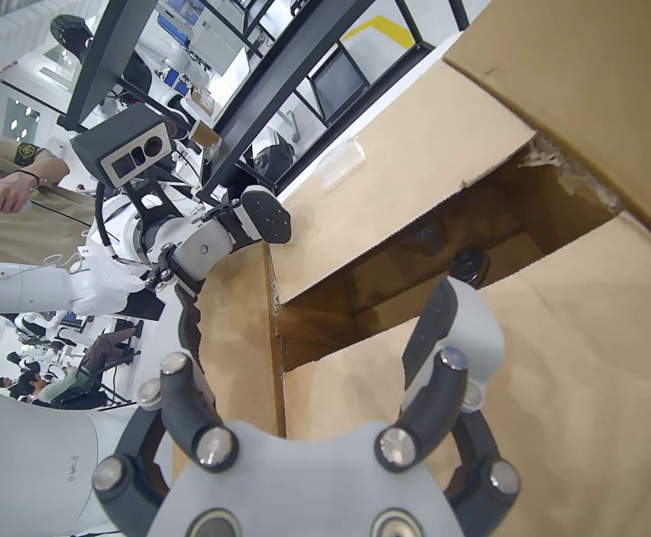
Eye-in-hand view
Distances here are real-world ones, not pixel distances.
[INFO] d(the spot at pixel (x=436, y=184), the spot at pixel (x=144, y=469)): 19.5cm
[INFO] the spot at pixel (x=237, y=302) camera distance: 26.1cm
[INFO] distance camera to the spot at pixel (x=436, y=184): 16.2cm
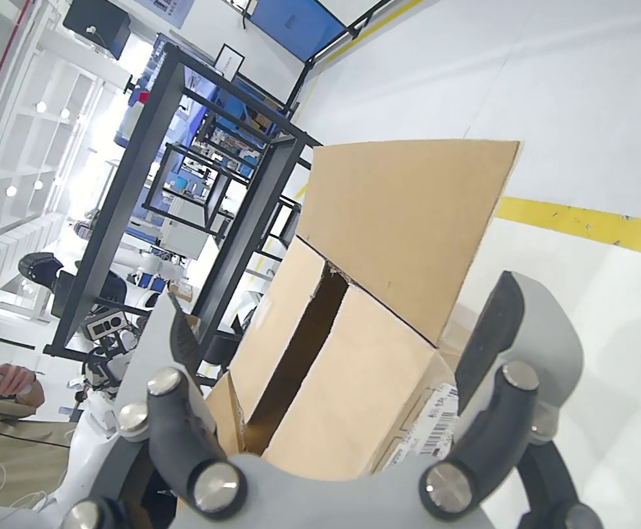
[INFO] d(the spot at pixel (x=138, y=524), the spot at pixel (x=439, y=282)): 16.6cm
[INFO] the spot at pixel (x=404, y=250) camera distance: 21.8cm
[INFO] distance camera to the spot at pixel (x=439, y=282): 18.4cm
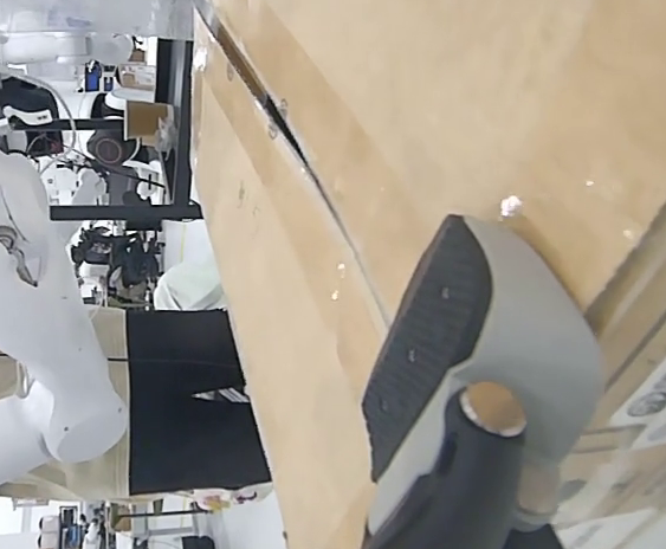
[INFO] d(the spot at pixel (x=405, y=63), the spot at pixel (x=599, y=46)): 4.9cm
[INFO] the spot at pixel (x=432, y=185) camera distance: 12.5cm
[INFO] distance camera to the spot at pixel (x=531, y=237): 10.3cm
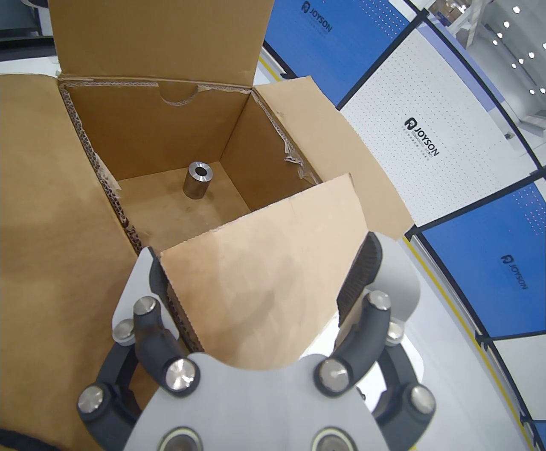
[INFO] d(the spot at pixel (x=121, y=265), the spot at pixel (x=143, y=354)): 7.6cm
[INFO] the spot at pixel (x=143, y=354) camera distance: 6.7cm
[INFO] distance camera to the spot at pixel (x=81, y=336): 10.0cm
